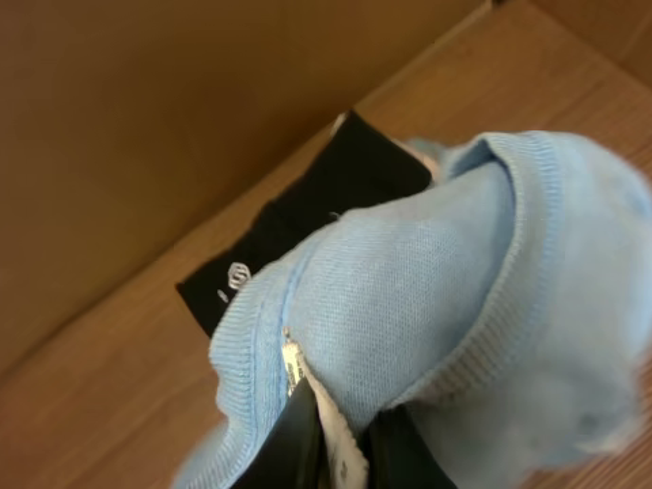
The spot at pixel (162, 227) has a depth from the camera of 51.9 centimetres.
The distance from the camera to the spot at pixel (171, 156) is 44.5 centimetres.
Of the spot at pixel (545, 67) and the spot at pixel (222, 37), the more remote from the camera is the spot at pixel (545, 67).
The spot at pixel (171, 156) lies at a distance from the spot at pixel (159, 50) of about 11.6 centimetres.
